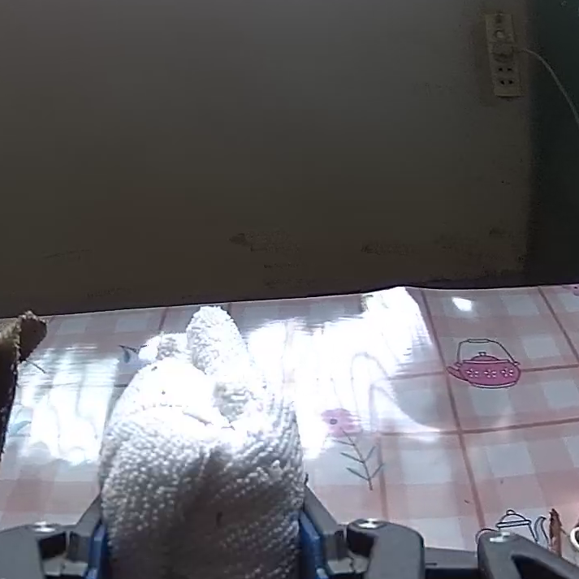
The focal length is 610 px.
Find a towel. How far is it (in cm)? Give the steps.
Pixel: (200, 456)
Edge pixels: (101, 485), (304, 485)
Size in pixels = 304 - 101 = 203 px
Real size ~ 3.8 cm
Depth = focal length * real size / size in pixels = 610 * 3.8 / 203 = 11.4 cm
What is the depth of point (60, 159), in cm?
105.3
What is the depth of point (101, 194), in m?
1.093
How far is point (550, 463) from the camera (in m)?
0.372
